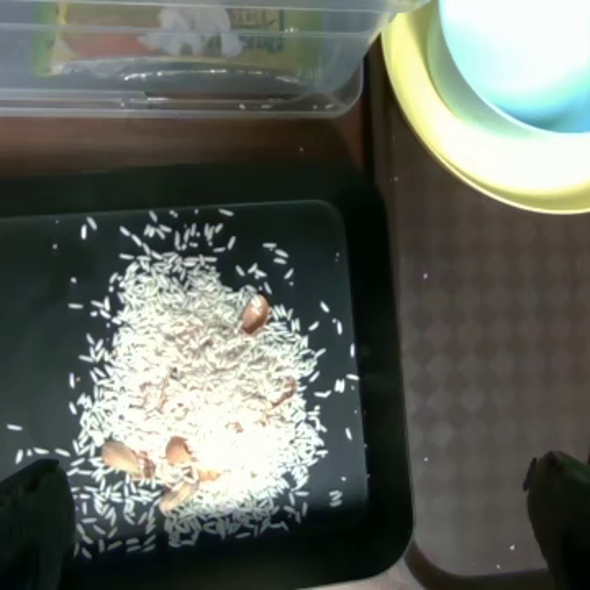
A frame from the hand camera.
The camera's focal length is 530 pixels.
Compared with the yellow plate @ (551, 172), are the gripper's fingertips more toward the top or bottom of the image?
Bottom
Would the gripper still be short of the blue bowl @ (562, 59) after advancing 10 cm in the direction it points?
Yes
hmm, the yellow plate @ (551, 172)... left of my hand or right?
right
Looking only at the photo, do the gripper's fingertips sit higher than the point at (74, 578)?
Yes
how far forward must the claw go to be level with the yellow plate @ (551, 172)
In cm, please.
22.1
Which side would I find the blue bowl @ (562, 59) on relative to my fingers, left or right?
right
